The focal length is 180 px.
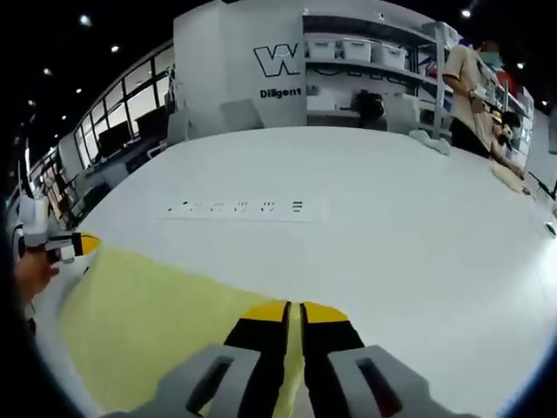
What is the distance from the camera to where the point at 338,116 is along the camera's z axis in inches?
64.05

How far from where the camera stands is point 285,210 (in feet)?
0.837

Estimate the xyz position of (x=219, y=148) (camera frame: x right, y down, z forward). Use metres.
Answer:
(-0.233, -0.231, 0.550)

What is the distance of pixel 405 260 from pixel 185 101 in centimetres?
266.0

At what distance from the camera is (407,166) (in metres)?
0.363

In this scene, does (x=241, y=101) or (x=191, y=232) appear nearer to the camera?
(x=191, y=232)

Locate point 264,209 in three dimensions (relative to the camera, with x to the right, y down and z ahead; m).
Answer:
(-0.036, -0.012, 0.260)

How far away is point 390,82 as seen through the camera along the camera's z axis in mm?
1644

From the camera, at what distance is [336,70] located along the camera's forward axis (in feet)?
5.524

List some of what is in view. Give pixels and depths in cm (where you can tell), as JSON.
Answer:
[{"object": "standing person", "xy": [465, 87]}, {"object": "garment", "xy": [148, 313], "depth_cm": 12.6}]

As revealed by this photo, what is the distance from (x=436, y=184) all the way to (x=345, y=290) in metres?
0.334

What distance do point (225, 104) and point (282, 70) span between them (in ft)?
3.230

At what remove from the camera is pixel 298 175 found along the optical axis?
33.8 centimetres

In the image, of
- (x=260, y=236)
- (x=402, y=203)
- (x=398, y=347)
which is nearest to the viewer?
(x=398, y=347)

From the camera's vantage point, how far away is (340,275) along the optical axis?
0.167 metres

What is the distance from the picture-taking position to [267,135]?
0.624 m

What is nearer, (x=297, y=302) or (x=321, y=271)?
(x=297, y=302)

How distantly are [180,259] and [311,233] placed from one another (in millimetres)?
164
